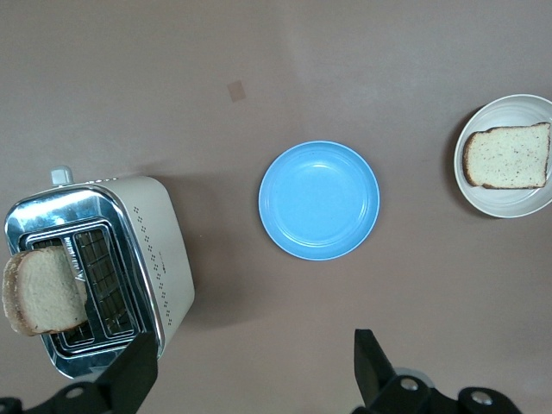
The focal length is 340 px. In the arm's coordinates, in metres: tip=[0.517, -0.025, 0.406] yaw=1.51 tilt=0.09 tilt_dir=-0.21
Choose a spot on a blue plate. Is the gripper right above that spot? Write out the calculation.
Blue plate: pixel (319, 194)
Where the gripper would land: (275, 205)
Gap right in the picture: about 0.074 m
Gap up in the picture: about 0.017 m
Picture right, in the arm's axes = (cos(yaw), sin(yaw)) = (cos(1.51), sin(1.51)) = (0.061, 0.998)
Picture up, in the arm's axes = (-sin(yaw), cos(yaw)) = (-0.998, 0.061)
Move = gap right * picture right + gap up * picture up = 0.074 * (0.061, 0.998) + 0.017 * (-0.998, 0.061) = (-0.012, 0.075) m
New position = tip + move = (0.517, -0.025) + (-0.012, 0.075) = (0.505, 0.050) m
Length of the move = sqrt((-0.012)^2 + 0.075^2) = 0.076 m
Lined up (within 0.02 m)? 0.076 >= 0.02, so no
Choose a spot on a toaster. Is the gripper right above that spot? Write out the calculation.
Toaster: pixel (116, 228)
Where the gripper would land: (275, 205)
Gap right in the picture: about -0.187 m
Gap up in the picture: about 0.004 m
Picture right, in the arm's axes = (cos(yaw), sin(yaw)) = (cos(1.51), sin(1.51)) = (0.061, 0.998)
Picture up, in the arm's axes = (-sin(yaw), cos(yaw)) = (-0.998, 0.061)
Move = gap right * picture right + gap up * picture up = -0.187 * (0.061, 0.998) + 0.004 * (-0.998, 0.061) = (-0.015, -0.186) m
New position = tip + move = (0.517, -0.025) + (-0.015, -0.186) = (0.502, -0.211) m
Length of the move = sqrt((-0.015)^2 + (-0.186)^2) = 0.187 m
Lined up (within 0.02 m)? 0.187 >= 0.02, so no
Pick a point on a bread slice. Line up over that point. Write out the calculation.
Bread slice: pixel (43, 301)
Where the gripper would land: (275, 205)
Gap right in the picture: about -0.263 m
Gap up in the picture: about -0.074 m
Picture right, in the arm's axes = (cos(yaw), sin(yaw)) = (cos(1.51), sin(1.51)) = (0.061, 0.998)
Picture up, in the arm's axes = (-sin(yaw), cos(yaw)) = (-0.998, 0.061)
Move = gap right * picture right + gap up * picture up = -0.263 * (0.061, 0.998) + (-0.074) * (-0.998, 0.061) = (0.058, -0.267) m
New position = tip + move = (0.517, -0.025) + (0.058, -0.267) = (0.575, -0.292) m
Length of the move = sqrt(0.058^2 + (-0.267)^2) = 0.273 m
Lined up to begin with (within 0.02 m)? 0.273 >= 0.02, so no
